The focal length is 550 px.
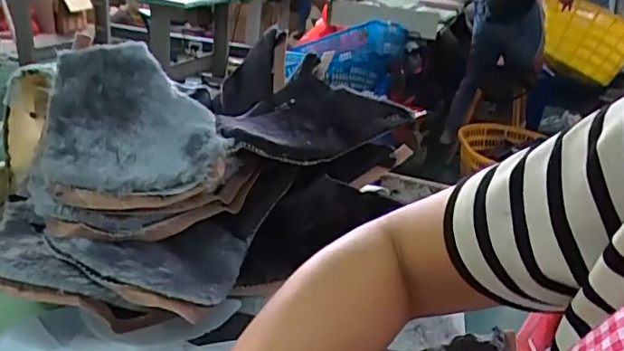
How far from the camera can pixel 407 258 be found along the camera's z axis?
0.338m

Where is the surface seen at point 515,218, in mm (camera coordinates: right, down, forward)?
(105, 22, 281)

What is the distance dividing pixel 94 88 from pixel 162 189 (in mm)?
112

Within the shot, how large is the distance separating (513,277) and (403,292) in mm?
71

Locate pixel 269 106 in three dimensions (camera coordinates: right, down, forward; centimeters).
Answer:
(-5.1, -8.3, 65.8)

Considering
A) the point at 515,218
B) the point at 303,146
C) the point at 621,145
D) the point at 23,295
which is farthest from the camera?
the point at 303,146

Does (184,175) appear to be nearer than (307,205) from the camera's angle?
Yes

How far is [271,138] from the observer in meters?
0.566

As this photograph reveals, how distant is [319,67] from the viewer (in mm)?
737

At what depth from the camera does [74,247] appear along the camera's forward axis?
0.441m

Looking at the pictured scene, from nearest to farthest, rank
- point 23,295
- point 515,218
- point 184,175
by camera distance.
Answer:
point 515,218 < point 23,295 < point 184,175

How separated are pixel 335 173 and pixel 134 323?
27.1 cm

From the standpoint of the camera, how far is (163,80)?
53.3 cm

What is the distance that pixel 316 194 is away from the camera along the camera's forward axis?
60.8 cm

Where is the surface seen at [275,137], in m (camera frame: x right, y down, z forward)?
(-0.038, -0.039, 0.574)

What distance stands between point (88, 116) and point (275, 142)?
0.180 m

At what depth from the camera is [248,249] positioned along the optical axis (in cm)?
54.1

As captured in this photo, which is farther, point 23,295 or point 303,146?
point 303,146

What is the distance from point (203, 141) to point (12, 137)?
244mm

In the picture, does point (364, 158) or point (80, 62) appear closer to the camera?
point (80, 62)

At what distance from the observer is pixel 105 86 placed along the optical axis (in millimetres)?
487

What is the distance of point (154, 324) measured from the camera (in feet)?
1.599

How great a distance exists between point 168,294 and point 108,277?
48mm
